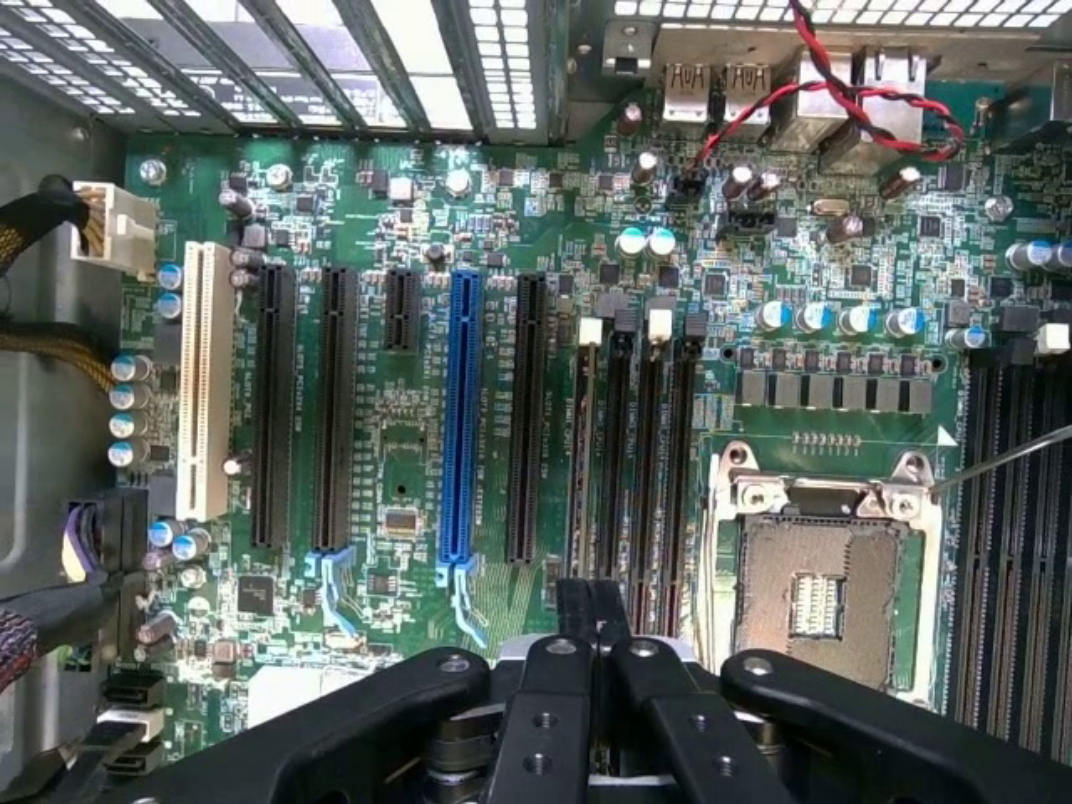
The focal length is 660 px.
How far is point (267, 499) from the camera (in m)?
0.207
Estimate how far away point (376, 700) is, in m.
0.091
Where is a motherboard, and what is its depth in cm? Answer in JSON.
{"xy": [456, 377], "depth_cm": 20.4}
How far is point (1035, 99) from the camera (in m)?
0.188
